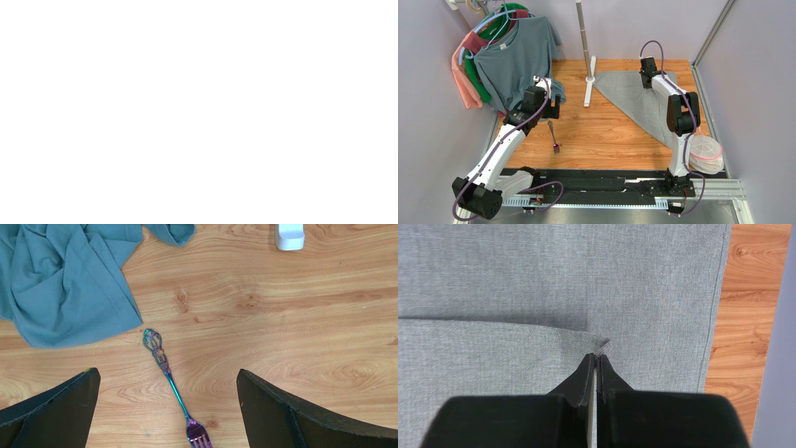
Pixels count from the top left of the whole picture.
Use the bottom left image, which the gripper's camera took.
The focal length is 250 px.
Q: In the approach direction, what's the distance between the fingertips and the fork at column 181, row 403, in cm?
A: 7.2 cm.
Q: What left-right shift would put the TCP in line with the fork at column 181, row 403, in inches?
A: Right: 0.6 in.
